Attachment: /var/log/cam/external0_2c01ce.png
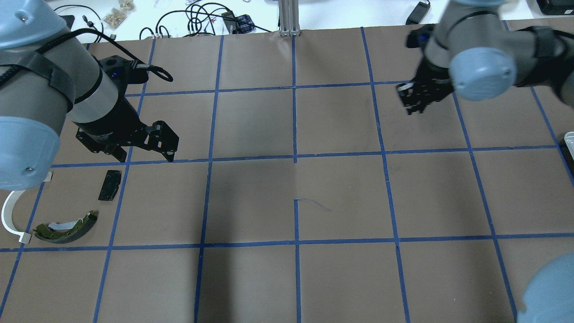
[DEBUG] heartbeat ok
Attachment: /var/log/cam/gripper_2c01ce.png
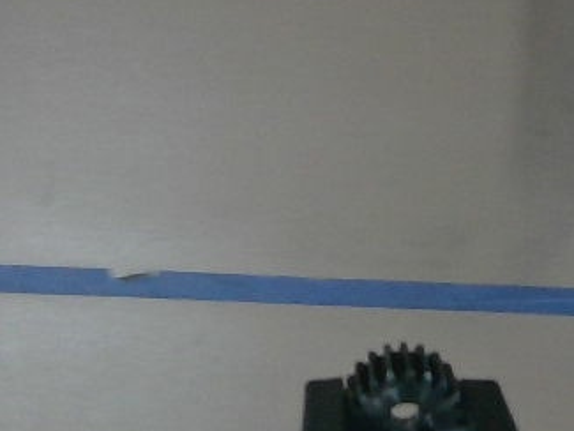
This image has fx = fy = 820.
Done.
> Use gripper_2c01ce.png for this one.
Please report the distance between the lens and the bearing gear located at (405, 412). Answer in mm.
~154 mm
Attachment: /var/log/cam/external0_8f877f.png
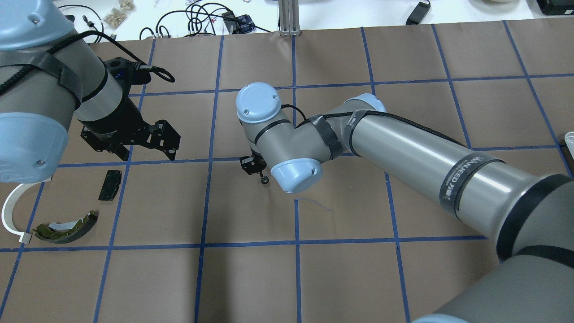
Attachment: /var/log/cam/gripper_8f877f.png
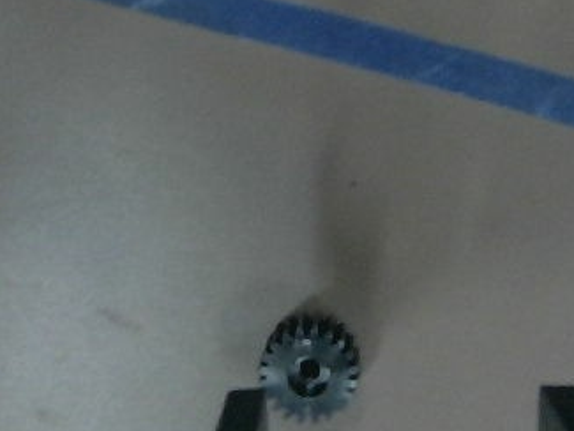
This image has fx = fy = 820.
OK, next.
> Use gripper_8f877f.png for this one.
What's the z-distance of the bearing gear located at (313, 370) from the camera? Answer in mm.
~196 mm
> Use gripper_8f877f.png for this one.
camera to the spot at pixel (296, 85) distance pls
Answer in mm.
~183 mm
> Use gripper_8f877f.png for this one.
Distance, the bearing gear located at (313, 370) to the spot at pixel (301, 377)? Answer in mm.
~3 mm
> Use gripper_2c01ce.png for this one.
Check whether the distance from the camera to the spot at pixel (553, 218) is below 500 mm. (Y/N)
Y
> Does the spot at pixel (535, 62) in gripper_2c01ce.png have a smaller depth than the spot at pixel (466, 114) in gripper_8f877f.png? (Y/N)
N
